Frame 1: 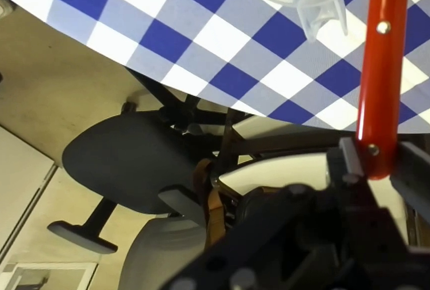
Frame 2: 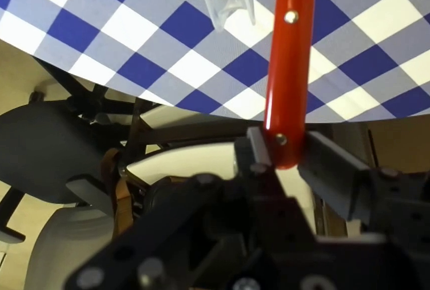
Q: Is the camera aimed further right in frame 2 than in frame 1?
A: yes
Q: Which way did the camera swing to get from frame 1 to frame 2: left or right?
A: right
